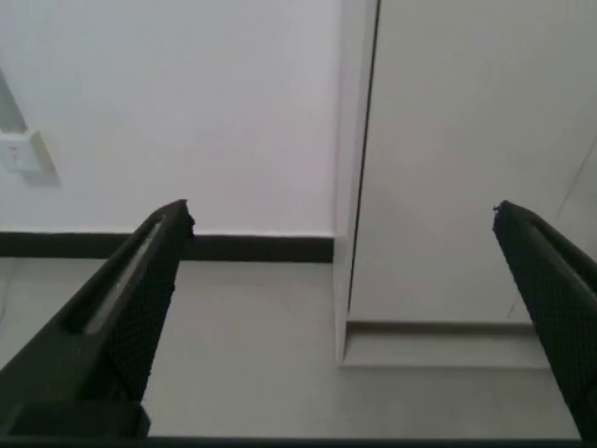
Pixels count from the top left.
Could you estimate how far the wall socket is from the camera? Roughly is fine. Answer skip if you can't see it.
About 575 millimeters.
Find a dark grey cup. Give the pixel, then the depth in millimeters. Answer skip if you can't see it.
skip
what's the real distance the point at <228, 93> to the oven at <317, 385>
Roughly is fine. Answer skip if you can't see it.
skip
